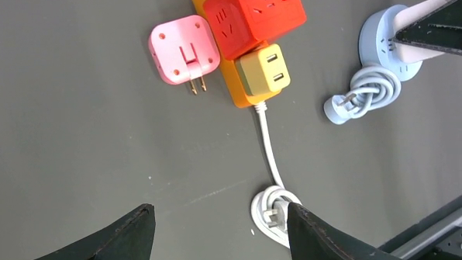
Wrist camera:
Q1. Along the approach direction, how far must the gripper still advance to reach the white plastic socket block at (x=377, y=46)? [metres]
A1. 0.295 m

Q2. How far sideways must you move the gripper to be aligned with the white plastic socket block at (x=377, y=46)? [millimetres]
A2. right by 203 mm

